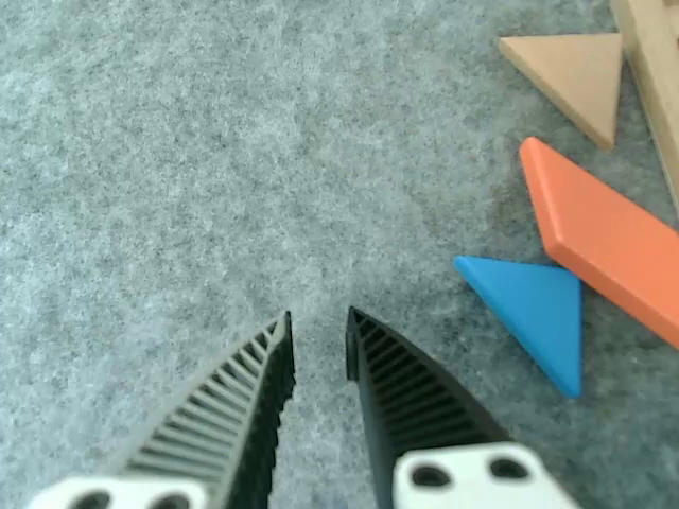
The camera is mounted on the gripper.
distance to the spot at [532, 16] minus distance to the spot at [593, 265] ... 24 mm
